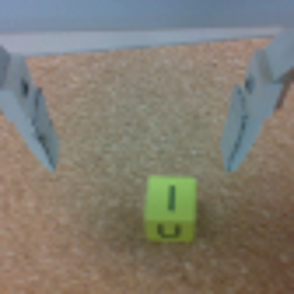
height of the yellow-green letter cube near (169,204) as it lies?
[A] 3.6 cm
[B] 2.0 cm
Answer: A
